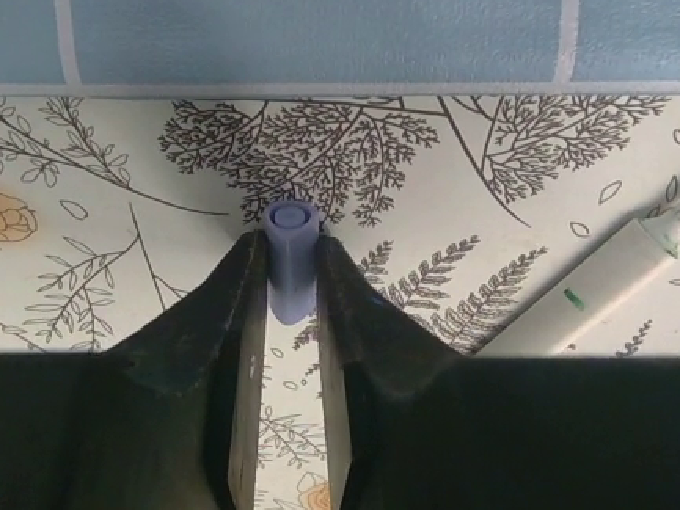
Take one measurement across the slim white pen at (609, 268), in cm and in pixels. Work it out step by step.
Physical size ≈ 1.2 cm
Edges: (596, 253), (630, 293)
Apparent size = √((630 - 596)² + (293 - 253)²) = 52 px
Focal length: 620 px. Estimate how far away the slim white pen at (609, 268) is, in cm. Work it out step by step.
Depth = focal length · physical size / apparent size = 620 · 1.2 / 52 = 14.3 cm
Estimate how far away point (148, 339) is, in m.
0.08
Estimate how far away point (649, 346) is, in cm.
17.4
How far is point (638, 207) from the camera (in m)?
0.14
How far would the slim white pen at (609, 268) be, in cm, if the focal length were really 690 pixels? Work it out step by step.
Depth = focal length · physical size / apparent size = 690 · 1.2 / 52 = 15.9 cm
